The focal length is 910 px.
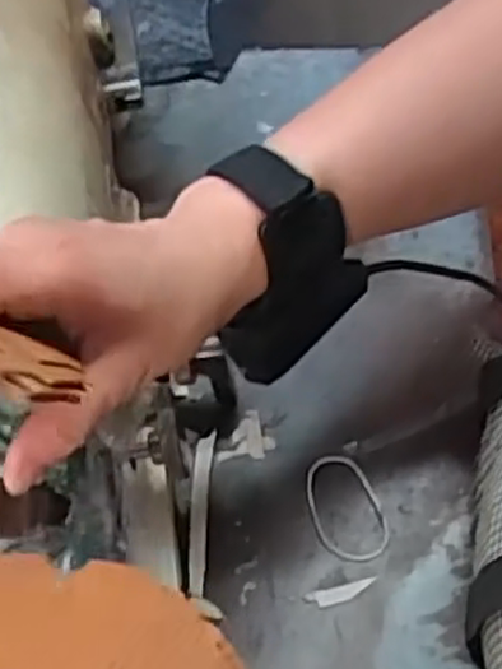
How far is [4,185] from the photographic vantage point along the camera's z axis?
1.389ft

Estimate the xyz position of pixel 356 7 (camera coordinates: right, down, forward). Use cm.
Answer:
(9.5, -27.9, 85.8)

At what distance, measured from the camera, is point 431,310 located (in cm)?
52.2

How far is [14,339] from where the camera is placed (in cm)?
30.9

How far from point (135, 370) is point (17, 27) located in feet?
0.75

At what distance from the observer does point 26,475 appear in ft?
1.07

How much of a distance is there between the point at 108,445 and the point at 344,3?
23.46 inches

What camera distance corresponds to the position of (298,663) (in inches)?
16.67

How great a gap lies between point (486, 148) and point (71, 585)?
239 millimetres

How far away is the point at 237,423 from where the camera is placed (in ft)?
1.63

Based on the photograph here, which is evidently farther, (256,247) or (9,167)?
(9,167)

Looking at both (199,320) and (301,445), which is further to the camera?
(301,445)

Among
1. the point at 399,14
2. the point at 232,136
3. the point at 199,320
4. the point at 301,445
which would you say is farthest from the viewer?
the point at 399,14

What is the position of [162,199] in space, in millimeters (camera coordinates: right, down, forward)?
(-52, -78, 584)

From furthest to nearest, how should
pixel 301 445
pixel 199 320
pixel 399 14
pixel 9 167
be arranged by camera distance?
pixel 399 14
pixel 301 445
pixel 9 167
pixel 199 320

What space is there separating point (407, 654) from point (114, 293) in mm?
229

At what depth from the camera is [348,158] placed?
376mm

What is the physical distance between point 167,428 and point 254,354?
61mm

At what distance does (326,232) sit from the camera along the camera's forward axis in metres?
0.38

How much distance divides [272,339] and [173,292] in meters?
0.08

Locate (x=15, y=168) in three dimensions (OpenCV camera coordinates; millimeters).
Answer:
(-102, -70, 437)

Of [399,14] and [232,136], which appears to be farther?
[399,14]

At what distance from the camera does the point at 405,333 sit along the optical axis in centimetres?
51.6
